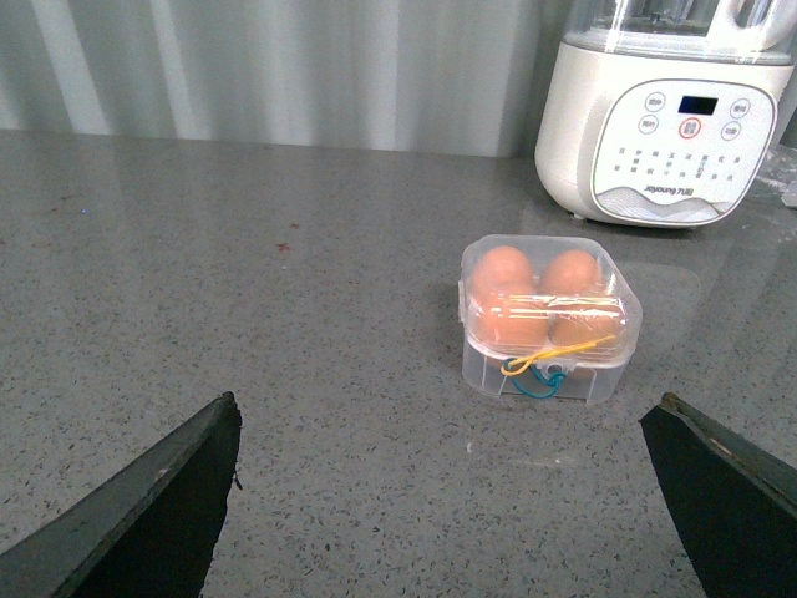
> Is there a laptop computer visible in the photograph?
No, there is no laptop computer visible in the photograph.
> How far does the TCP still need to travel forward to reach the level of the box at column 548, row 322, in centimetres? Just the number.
15.7
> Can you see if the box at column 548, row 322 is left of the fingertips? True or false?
false
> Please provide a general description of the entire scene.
A clear plastic container holding orange-brown, egg-shaped items rests on a dark grey speckled surface, with yellow and blue ties at its front. A white appliance with a control panel stands behind it on the right, and a pale, ridged backdrop spans the rear. Two dark gripper fingers extend into view from the lower left and lower right.
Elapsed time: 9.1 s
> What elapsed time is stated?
The stated elapsed time is 9.1 s.
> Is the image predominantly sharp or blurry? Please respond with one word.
Sharp
